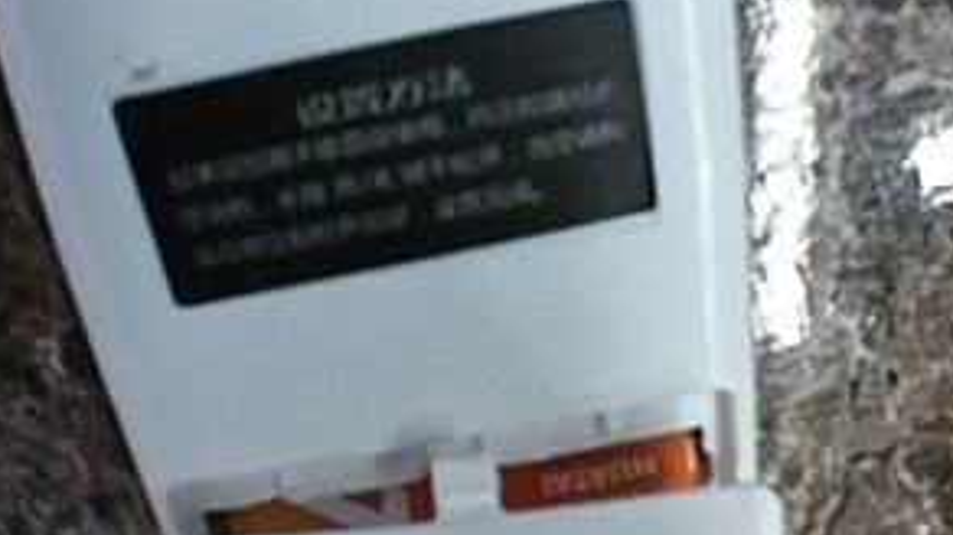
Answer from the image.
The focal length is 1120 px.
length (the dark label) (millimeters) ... 36
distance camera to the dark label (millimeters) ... 79
